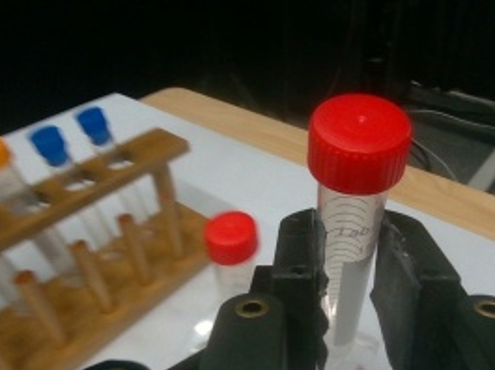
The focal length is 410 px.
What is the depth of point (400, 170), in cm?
7.0
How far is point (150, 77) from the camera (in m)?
1.376
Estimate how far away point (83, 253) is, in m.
0.225
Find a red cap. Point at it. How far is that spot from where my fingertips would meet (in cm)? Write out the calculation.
Where the fingertips would meet: at (339, 247), depth ~ 11.2 cm
Red cap: at (359, 128), depth ~ 6.7 cm
Ahead = object depth - fingertip depth = 6.7 - 11.2 = -4.5 cm
Right of the fingertips ~ 0.0 cm
Down from the fingertips ~ -2.2 cm
Straight-line distance = sqrt(ahead**2 + right**2 + down**2) = sqrt((-4.5)**2 + 0.0**2 + (-2.2)**2) = 5.0 cm
